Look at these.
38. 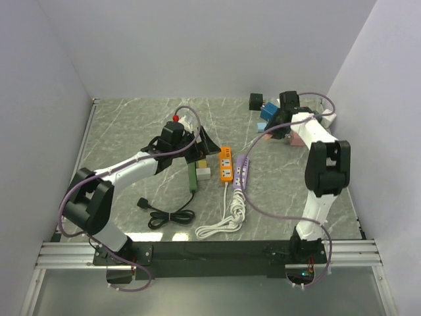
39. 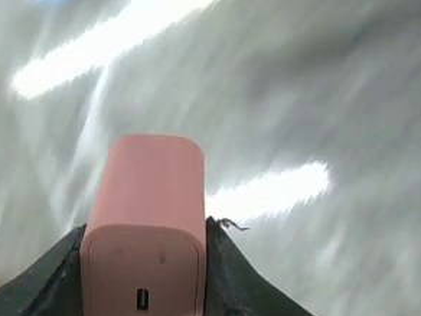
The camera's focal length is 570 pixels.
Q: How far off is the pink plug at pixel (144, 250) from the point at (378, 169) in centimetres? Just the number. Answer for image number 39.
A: 11.4
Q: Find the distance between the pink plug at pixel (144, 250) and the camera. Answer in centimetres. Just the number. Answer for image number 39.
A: 11.9
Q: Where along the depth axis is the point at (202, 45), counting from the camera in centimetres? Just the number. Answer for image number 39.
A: 20.4
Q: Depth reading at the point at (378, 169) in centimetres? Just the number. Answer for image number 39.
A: 20.5
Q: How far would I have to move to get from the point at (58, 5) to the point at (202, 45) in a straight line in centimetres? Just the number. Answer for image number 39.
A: 5.9
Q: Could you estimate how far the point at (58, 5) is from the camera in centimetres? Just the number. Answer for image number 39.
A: 21.3
